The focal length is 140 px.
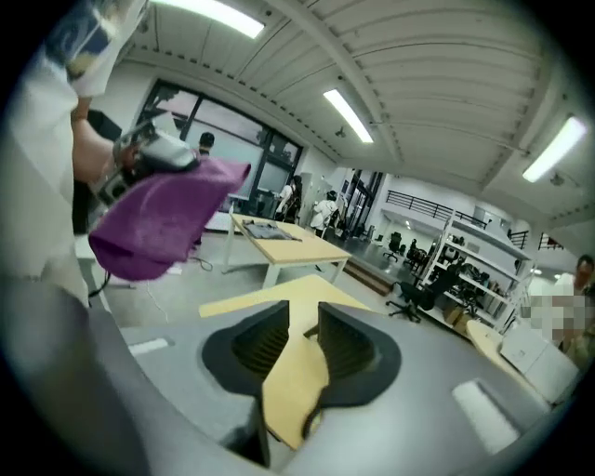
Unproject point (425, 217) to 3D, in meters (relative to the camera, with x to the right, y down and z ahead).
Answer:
(5.780, -0.788, 5.239)

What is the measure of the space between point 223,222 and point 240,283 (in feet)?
4.99

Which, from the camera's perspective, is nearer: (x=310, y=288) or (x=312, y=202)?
(x=310, y=288)

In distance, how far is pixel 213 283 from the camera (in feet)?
4.10

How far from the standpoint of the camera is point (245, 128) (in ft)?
7.17

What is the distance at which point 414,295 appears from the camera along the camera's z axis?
146.2 cm

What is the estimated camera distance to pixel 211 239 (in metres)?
2.10

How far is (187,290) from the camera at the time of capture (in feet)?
3.32

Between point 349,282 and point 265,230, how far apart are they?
1.92 m

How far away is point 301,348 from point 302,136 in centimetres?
330.7

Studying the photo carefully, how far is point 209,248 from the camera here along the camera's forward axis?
5.948ft

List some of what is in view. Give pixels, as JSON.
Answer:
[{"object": "cloth", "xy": [167, 218]}]

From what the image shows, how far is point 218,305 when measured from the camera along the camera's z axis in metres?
0.34

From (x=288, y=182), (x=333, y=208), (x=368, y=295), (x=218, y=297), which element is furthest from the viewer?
(x=288, y=182)

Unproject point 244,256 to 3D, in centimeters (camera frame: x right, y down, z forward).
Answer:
(-83.6, 33.2, 202.1)

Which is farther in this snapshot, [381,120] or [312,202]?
[312,202]

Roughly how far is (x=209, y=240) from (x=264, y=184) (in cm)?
161.1

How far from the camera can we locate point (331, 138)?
2.71 m
